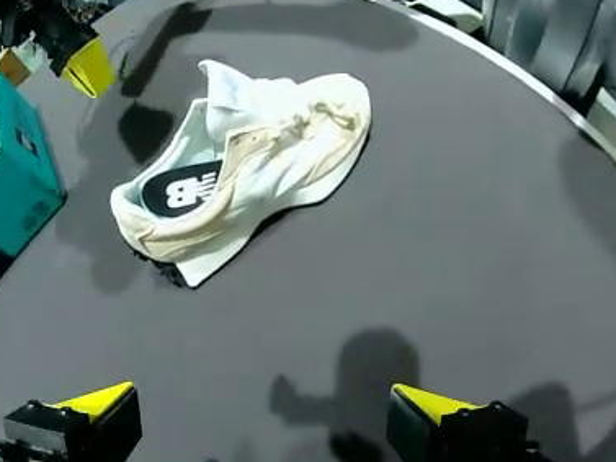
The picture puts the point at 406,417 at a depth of 8.7 cm.
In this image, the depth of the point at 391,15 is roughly 50.1 cm.
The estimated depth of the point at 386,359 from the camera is 28.0 cm.
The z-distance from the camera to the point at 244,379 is 28.6 cm.
